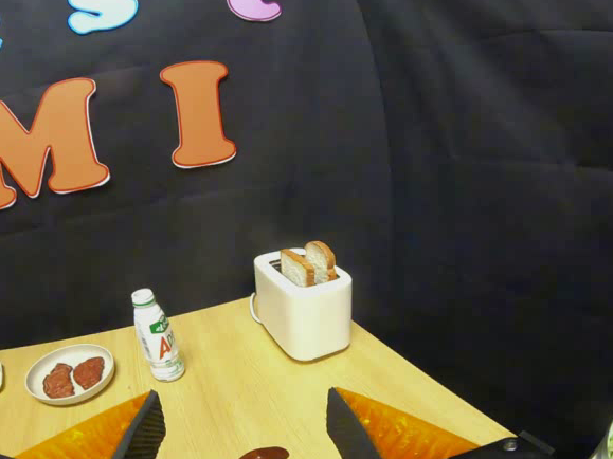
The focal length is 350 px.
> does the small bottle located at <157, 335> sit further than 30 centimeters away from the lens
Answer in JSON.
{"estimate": true}
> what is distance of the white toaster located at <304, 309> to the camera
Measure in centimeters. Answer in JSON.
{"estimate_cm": 54.1}
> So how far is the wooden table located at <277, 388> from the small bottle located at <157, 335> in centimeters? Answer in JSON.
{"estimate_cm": 22.8}
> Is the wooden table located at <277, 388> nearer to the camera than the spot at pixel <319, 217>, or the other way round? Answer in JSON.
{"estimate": "wooden table located at <277, 388>"}
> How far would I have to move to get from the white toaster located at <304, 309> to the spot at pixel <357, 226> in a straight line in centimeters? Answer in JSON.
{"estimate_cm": 55.6}
